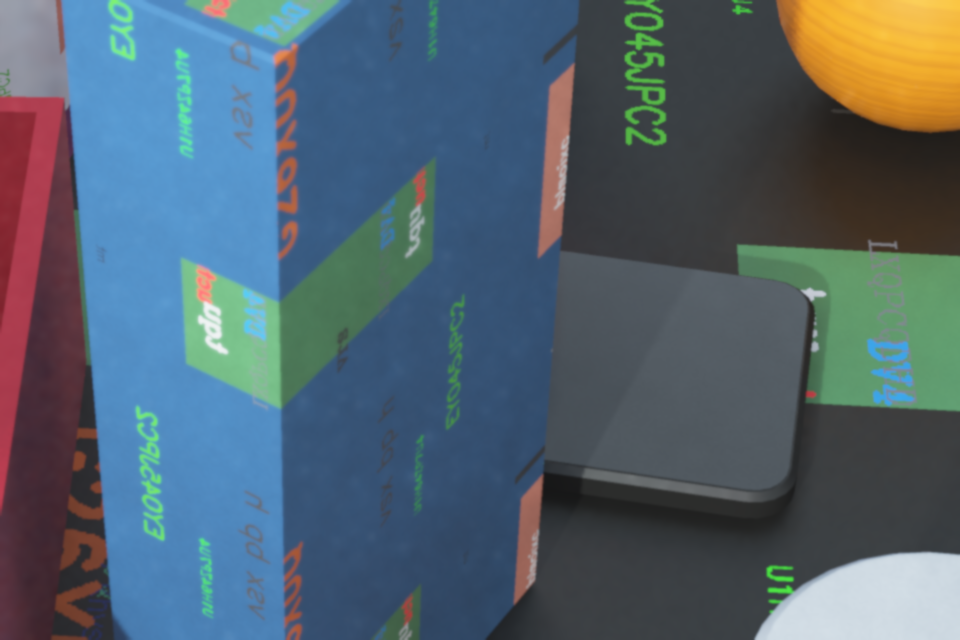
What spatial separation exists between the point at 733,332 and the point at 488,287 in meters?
0.145

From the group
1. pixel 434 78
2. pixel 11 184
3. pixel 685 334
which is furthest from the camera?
pixel 685 334

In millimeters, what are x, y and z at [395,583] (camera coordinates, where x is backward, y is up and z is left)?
(-485, -49, 16)

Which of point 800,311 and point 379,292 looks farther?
point 800,311

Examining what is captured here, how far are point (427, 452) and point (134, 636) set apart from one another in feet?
0.207

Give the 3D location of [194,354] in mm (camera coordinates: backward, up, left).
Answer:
(-419, -5, 45)

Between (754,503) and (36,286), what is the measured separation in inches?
6.39

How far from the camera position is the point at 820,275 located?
2.067ft

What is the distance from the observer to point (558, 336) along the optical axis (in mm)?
598

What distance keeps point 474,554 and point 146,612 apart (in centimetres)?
7.4

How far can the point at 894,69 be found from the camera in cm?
63.5

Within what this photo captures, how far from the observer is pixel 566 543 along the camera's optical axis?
0.561 metres

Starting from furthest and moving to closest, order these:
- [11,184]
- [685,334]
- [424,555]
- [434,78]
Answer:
[685,334] → [11,184] → [424,555] → [434,78]

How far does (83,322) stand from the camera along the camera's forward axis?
608mm

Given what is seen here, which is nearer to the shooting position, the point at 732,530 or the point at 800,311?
the point at 732,530

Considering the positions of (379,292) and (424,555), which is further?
(424,555)

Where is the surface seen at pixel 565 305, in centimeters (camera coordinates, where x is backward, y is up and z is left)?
(-60.6, 0.3, -2.0)

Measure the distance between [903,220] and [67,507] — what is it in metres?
0.220

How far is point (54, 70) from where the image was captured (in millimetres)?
630

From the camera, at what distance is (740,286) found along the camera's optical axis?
2.012 ft

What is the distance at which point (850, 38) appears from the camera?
2.089 feet

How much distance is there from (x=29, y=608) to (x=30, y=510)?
19 millimetres

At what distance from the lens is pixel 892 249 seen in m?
0.638
